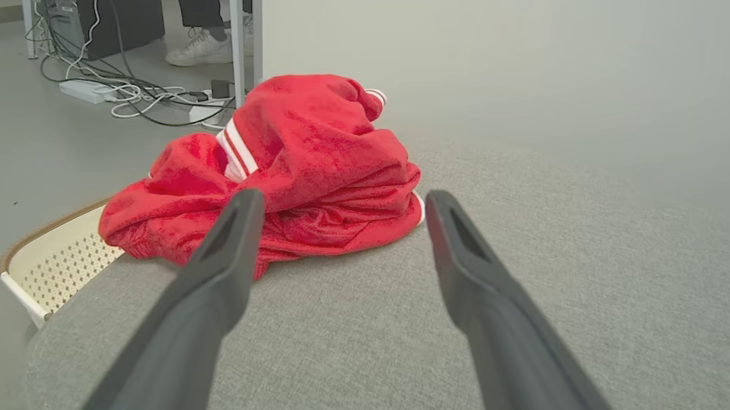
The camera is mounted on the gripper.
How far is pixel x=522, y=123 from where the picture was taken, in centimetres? 81.1 centimetres
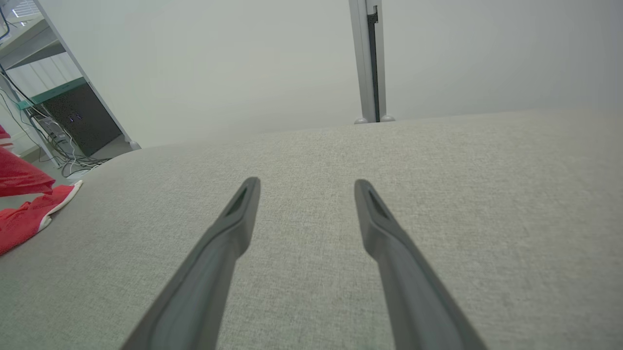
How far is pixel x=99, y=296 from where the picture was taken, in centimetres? 21.0 centimetres
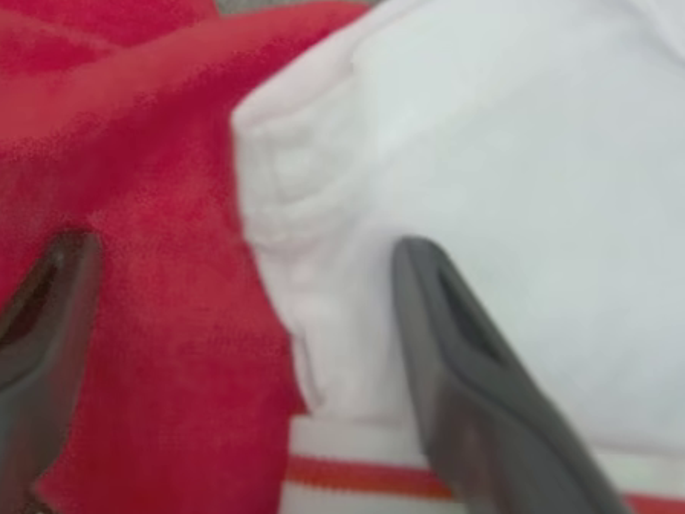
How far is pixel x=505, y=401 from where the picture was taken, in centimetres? 8.1 centimetres
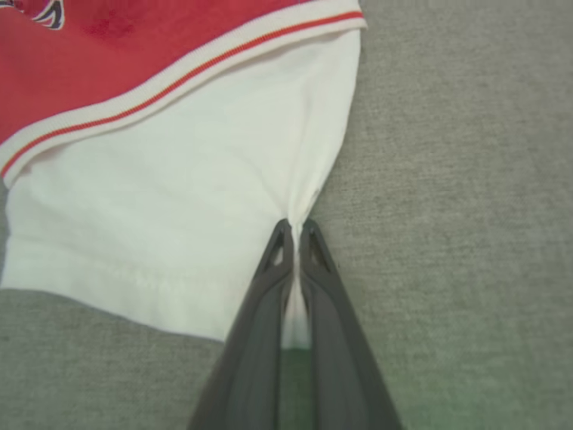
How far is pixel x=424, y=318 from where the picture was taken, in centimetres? 8.2 centimetres
